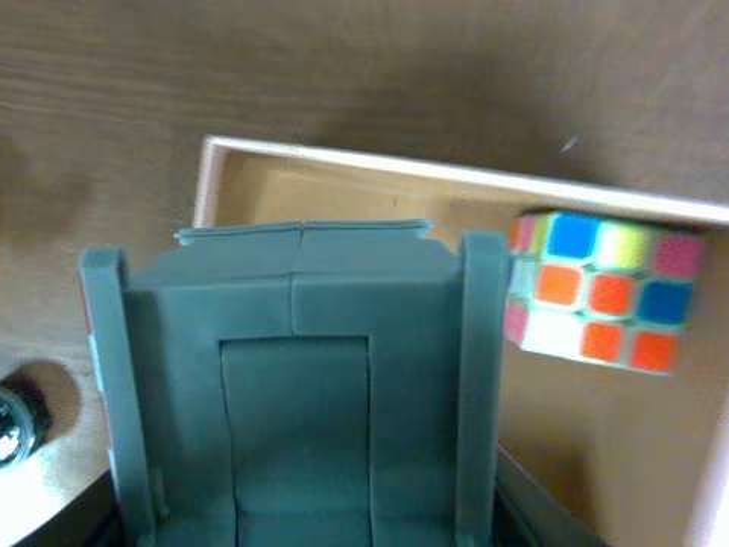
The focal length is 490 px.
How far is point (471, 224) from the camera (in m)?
0.250
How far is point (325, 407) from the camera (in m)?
0.063
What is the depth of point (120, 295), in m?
0.059
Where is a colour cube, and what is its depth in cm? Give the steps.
Pixel: (602, 278)
Edges: (587, 360), (611, 219)
Apparent span = √((611 − 587)² + (360 − 219)²) = 143 px
True span ≈ 5.6 cm
Depth = focal length × true span / apparent span = 490 × 5.6 / 143 = 19.2 cm
